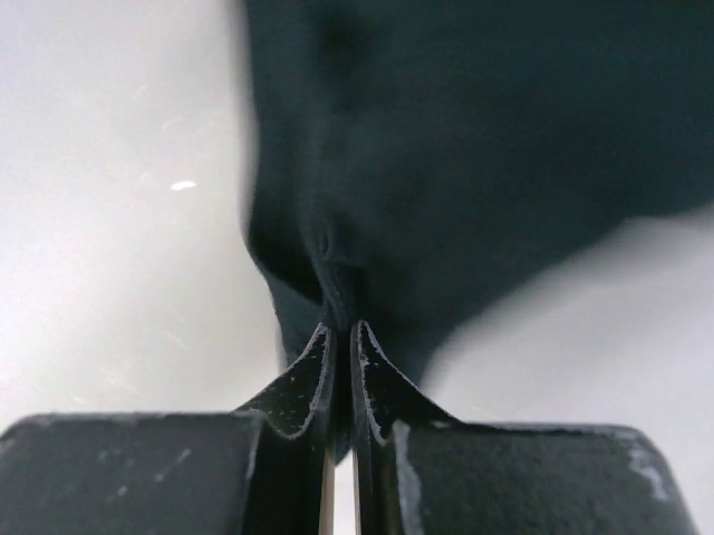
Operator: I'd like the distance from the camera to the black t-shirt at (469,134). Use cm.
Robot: 15.0 cm
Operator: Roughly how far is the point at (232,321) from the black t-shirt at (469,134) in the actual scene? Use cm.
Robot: 11.9 cm
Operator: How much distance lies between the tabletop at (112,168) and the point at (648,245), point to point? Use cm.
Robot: 20.2 cm
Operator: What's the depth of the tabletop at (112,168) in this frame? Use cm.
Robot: 15.8 cm
